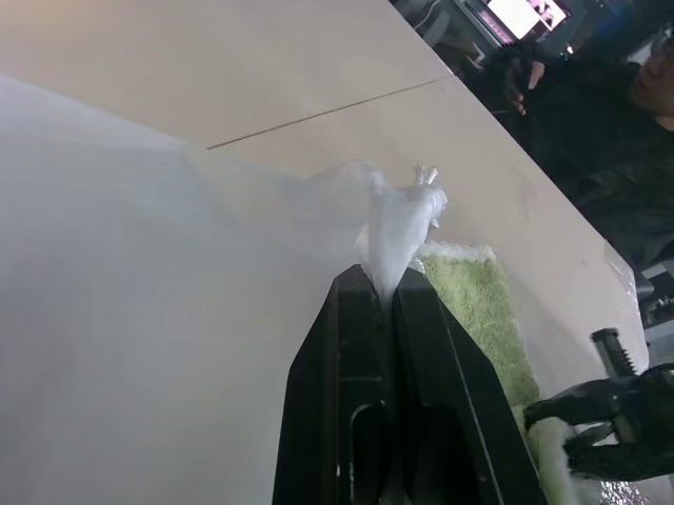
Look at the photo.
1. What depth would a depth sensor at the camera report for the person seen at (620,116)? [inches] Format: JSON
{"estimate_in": 36.1}
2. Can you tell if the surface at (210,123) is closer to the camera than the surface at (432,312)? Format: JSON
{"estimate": false}
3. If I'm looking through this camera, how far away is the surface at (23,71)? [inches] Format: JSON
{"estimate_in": 6.8}
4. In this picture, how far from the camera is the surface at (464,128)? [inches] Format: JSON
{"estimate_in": 19.4}
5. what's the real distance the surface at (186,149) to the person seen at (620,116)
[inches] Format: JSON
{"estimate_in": 40.5}
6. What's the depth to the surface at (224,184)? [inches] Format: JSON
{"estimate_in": 8.1}
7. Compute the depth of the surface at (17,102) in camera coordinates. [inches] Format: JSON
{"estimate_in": 6.4}
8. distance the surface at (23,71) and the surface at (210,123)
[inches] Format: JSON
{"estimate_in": 3.2}
